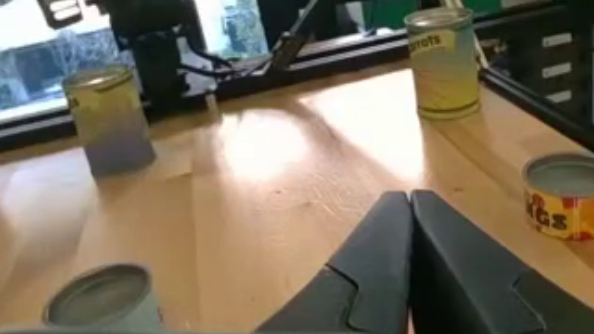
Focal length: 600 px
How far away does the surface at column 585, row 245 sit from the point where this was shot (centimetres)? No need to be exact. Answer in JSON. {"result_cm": 38}
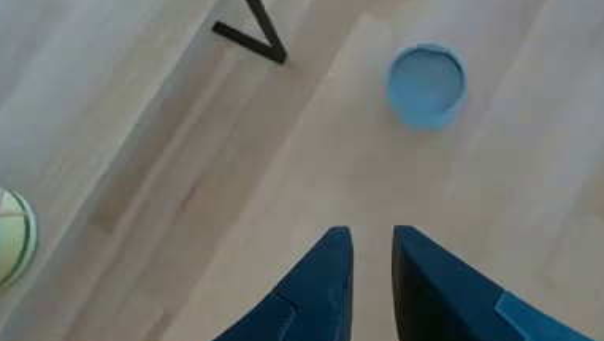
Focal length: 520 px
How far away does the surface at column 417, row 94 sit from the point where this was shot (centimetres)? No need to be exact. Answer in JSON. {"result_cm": 42}
